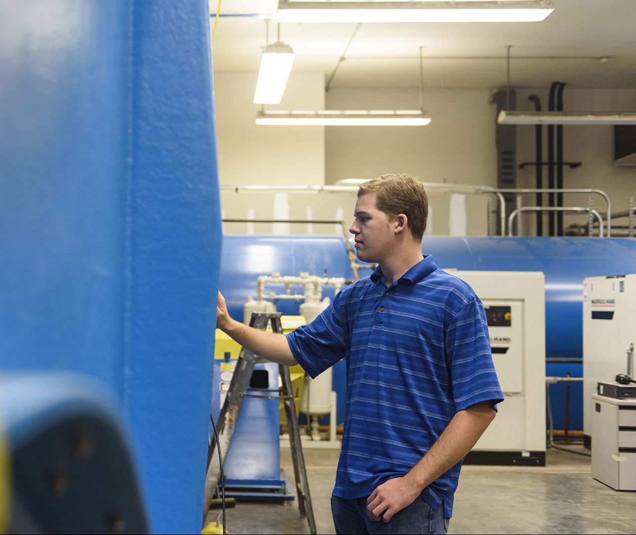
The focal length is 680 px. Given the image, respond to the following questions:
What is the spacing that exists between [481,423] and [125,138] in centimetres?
126

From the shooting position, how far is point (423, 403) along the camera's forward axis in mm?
1791

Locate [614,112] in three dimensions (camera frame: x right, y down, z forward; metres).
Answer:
(3.80, -1.99, 8.71)

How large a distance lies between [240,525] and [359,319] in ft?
9.31

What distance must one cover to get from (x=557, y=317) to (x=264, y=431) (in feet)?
13.7

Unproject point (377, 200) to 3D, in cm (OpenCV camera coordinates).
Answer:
(17, -19, 196)

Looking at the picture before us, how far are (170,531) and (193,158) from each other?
44 centimetres

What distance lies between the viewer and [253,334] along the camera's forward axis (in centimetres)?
203

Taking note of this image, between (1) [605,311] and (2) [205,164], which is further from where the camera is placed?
(1) [605,311]

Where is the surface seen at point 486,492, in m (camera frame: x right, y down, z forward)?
(1.32, 1.76, 5.34)

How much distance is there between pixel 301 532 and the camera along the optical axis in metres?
4.18

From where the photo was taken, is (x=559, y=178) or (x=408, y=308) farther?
(x=559, y=178)

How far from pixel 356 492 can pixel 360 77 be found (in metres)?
10.6

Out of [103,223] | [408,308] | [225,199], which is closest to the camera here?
[103,223]

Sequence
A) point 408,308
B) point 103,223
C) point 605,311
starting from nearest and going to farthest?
point 103,223 → point 408,308 → point 605,311

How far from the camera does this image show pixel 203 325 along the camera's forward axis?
842 mm

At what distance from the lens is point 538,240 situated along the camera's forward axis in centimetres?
802

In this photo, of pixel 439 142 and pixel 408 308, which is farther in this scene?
pixel 439 142

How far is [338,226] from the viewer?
9.68m

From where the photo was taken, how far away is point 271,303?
6836mm

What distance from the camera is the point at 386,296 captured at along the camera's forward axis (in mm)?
1906

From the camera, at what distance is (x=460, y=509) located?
4.85m

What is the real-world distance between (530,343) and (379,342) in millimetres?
5063
